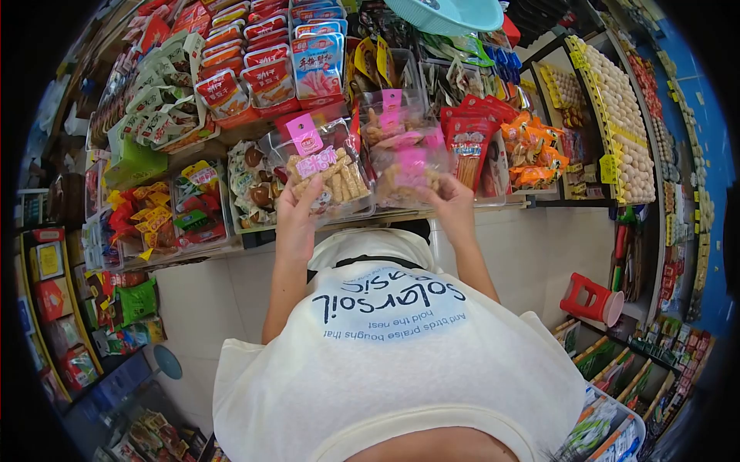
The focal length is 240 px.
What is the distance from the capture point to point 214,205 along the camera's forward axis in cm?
43.4

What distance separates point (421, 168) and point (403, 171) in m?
0.03

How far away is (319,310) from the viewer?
0.25 metres

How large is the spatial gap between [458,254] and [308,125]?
307 millimetres

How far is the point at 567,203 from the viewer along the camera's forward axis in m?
1.09

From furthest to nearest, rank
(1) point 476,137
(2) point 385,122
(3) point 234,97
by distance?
(1) point 476,137 → (2) point 385,122 → (3) point 234,97

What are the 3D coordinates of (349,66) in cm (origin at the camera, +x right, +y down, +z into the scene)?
(-6.3, -37.1, 40.5)

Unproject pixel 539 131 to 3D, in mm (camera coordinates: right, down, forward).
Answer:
(359, -245, 400)

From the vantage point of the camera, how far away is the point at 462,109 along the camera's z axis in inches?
15.74

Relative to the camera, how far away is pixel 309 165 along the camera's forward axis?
290mm

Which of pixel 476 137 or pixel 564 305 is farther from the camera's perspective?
pixel 564 305

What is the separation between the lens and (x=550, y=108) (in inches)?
39.55

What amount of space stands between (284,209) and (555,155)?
582mm

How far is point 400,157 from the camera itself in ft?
1.12

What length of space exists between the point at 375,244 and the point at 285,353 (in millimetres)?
272

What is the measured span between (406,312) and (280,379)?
149mm

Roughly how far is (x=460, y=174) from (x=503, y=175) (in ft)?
0.35

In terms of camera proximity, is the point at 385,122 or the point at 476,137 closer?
the point at 385,122

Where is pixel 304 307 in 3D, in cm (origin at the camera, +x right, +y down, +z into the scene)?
(-8.7, 7.9, 26.4)

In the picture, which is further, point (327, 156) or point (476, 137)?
point (476, 137)

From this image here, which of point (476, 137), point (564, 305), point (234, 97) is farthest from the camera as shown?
point (564, 305)

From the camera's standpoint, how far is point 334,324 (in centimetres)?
23.4

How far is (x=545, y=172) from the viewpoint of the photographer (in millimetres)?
416
